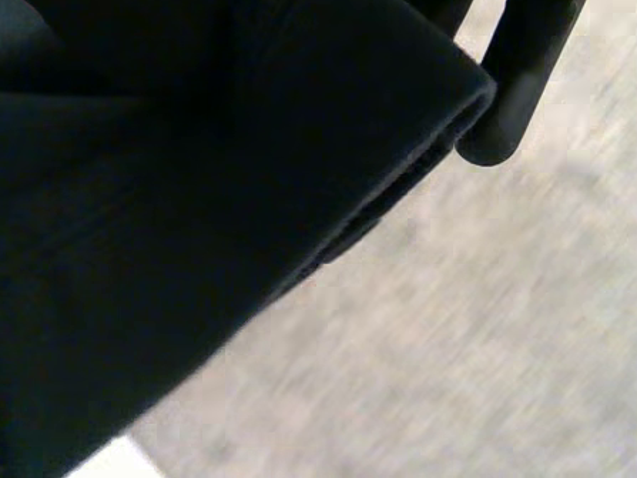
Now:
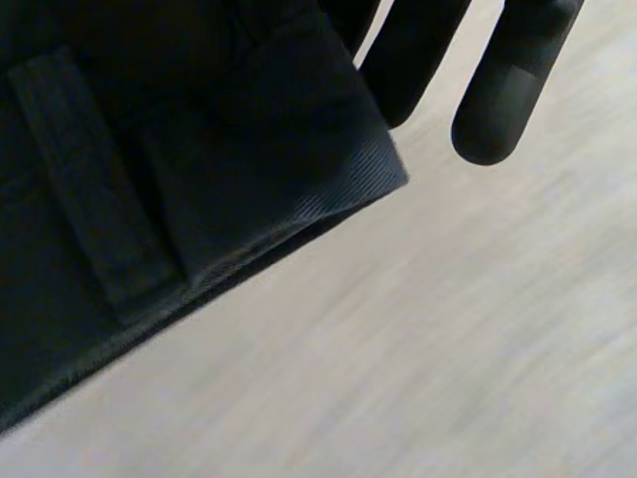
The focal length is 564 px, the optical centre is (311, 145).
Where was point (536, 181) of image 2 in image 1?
[624, 207]
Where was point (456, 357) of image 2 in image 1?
[582, 373]
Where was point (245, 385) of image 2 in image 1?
[407, 420]
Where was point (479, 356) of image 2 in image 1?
[603, 369]
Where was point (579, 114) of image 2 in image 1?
out of view
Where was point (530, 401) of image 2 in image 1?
out of view
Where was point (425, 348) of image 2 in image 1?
[552, 369]
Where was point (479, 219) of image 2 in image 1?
[578, 249]
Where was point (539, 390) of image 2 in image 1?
out of view
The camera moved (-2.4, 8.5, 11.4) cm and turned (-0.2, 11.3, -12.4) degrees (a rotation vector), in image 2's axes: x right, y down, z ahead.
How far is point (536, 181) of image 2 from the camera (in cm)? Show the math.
Same point in image 1: (624, 207)
Lens distortion: small
With the camera's turn undone = (624, 207) rotated by (0.2, -11.3, 12.4) degrees = (474, 249)
Disparity in y = 249 - 181 = 68 px
Pixels from centre = 249 - 145 = 104 px
Depth = (focal length * move down - pixels from centre * move ahead) / disparity = (564 * 8.5 - 104 * 11.4) / 68 = (4794 - 1185.6) / 68 = 3608.4 / 68 = 53.1 cm
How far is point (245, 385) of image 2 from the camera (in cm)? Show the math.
Same point in image 1: (407, 420)
Lens distortion: small
With the camera's turn undone = (407, 420) rotated by (0.2, -11.3, 12.4) degrees = (235, 419)
Disparity in y = 419 - 385 = 34 px
Pixels from centre = 419 - 145 = 274 px
Depth = (focal length * move down - pixels from centre * move ahead) / disparity = (564 * 8.5 - 274 * 11.4) / 34 = (4794 - 3123.6) / 34 = 1670.4 / 34 = 49.1 cm
